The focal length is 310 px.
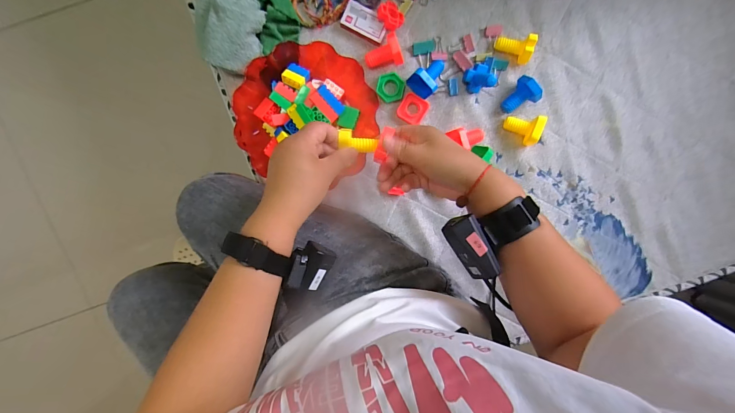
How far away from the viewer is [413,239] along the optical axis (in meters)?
0.531

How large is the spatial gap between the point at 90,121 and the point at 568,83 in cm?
123.8

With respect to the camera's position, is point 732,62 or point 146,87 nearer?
point 732,62

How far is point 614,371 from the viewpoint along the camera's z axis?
199 mm

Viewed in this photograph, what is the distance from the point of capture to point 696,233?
0.538 meters

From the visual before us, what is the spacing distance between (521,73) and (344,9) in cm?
29.1

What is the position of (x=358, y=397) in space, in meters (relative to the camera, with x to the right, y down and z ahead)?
(-0.005, 0.109, 0.179)

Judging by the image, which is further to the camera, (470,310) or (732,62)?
(732,62)

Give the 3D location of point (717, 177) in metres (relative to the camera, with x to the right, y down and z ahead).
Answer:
(0.592, -0.049, 0.533)

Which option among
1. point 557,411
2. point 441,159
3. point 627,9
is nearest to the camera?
point 557,411

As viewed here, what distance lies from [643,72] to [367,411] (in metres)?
0.646

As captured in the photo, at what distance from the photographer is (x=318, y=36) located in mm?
485

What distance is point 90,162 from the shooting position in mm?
971

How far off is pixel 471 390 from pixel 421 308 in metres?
0.183

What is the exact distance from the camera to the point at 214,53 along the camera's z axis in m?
0.438

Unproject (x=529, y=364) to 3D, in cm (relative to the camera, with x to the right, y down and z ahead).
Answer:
(8.6, 8.4, 16.8)

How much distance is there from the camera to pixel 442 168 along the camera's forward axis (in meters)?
0.339

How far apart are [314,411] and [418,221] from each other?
14.64 inches

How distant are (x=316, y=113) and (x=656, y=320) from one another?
1.383 ft

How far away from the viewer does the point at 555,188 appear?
1.754ft

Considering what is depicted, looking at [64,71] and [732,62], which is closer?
[732,62]

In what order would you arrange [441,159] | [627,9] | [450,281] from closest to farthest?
1. [441,159]
2. [450,281]
3. [627,9]

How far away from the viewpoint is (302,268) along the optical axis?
314 millimetres
